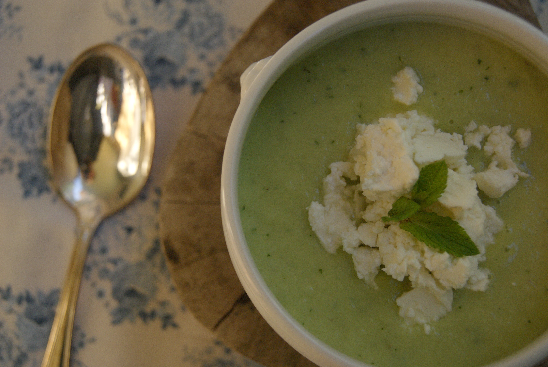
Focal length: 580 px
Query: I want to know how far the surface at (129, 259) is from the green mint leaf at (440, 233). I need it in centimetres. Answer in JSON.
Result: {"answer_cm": 15.5}
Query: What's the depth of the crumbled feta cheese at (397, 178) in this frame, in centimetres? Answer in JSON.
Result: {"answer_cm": 19.9}
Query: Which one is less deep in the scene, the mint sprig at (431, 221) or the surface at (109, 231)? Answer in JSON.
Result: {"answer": "mint sprig at (431, 221)"}
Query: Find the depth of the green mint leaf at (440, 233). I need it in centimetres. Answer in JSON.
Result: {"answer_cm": 19.7}
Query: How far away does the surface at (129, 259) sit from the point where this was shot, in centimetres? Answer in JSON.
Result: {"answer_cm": 28.4}
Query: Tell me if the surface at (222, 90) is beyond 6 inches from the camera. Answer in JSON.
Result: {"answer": true}
